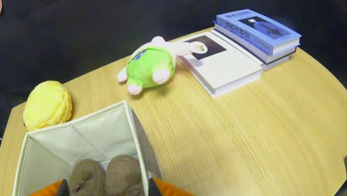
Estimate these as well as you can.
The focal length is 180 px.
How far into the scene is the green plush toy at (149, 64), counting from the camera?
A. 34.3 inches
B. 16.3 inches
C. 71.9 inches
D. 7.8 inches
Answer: B
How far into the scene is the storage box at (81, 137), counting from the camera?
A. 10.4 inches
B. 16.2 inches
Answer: A
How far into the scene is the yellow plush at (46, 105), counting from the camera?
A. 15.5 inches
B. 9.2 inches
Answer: A
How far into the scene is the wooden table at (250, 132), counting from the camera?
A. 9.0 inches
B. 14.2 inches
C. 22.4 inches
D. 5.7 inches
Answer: B
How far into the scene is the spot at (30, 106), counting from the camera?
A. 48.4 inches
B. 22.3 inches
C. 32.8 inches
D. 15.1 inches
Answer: D
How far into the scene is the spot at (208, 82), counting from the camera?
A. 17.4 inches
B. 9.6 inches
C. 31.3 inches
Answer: A
